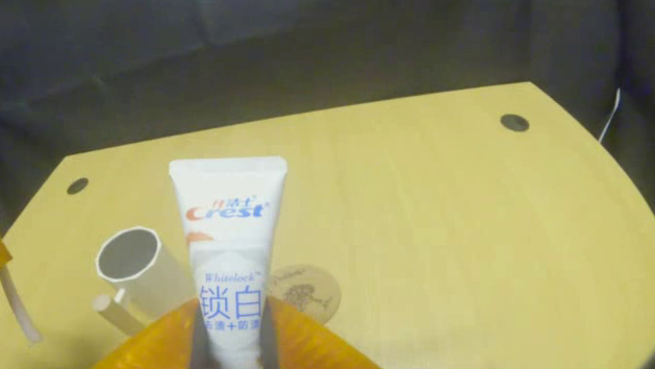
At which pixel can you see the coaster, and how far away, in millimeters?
(305, 291), 340 millimeters

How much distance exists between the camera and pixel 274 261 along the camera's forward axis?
38.0cm

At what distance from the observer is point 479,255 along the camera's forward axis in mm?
349

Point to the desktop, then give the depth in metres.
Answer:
[449,247], 0.366 metres

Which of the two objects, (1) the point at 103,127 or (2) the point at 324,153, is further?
(1) the point at 103,127

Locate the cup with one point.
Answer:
(142, 268)

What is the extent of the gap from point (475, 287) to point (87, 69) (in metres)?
0.84

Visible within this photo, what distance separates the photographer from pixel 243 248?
0.11m

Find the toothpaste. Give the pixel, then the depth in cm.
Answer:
(230,257), 11.1 cm

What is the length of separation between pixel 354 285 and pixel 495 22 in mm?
562

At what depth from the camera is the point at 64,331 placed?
0.28 m

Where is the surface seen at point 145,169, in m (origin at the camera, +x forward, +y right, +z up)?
(0.577, -0.350, 0.031)

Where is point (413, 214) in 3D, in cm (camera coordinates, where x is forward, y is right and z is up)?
(41.5, 11.1, -4.3)

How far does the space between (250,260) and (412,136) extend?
482 millimetres

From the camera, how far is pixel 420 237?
385mm

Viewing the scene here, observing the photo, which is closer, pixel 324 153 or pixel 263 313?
pixel 263 313

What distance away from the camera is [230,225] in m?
0.11

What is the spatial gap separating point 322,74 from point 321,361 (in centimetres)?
59.6

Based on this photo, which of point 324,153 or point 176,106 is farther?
point 176,106

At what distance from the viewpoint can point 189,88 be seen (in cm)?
62.4

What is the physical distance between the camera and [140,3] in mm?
484
